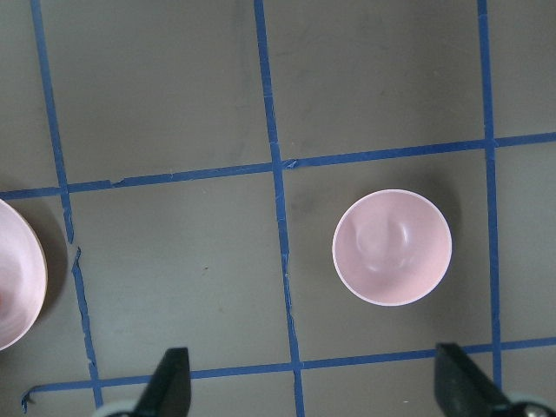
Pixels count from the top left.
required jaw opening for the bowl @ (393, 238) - 117 millimetres
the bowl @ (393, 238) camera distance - 448 millimetres
